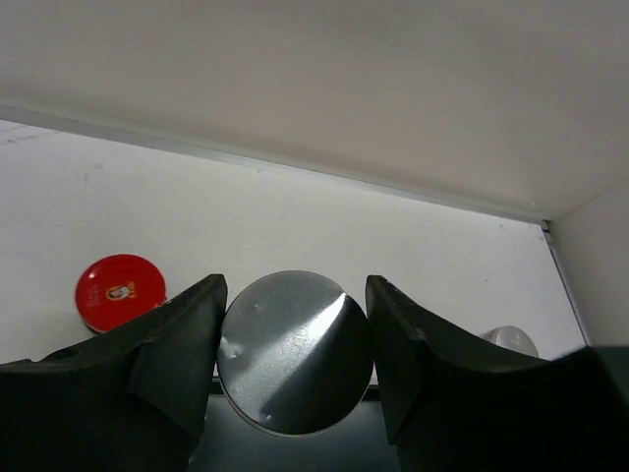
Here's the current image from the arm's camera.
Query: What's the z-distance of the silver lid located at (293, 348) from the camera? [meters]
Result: Somewhere near 0.128 m.
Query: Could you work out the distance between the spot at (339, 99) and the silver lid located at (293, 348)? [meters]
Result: Just about 0.433 m.
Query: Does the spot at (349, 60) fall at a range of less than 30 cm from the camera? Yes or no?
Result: No
